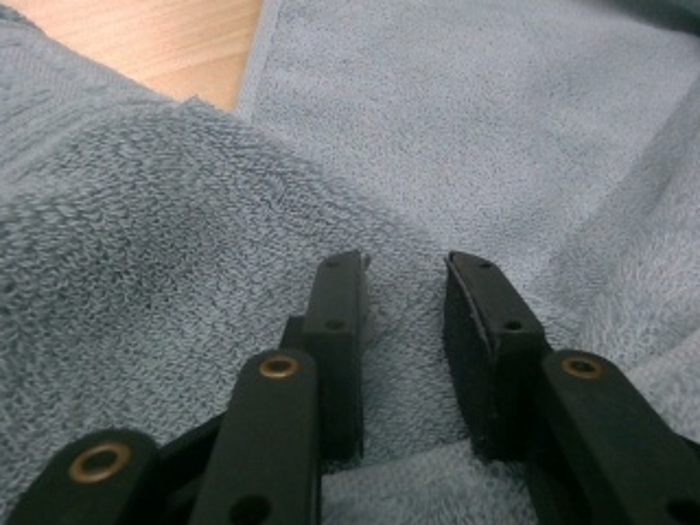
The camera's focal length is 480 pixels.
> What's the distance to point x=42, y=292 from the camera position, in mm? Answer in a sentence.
Point x=42, y=292 appears at a camera distance of 88 millimetres.
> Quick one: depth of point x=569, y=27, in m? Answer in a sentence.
Point x=569, y=27 appears at a camera distance of 0.188 metres.
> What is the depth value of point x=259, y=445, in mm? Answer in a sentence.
From where the picture was taken, point x=259, y=445 is about 56 millimetres away.
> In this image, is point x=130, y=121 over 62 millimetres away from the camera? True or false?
True.
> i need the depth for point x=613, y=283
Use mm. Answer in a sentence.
Point x=613, y=283 sits 113 millimetres from the camera.
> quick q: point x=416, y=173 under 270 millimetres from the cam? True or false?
True.
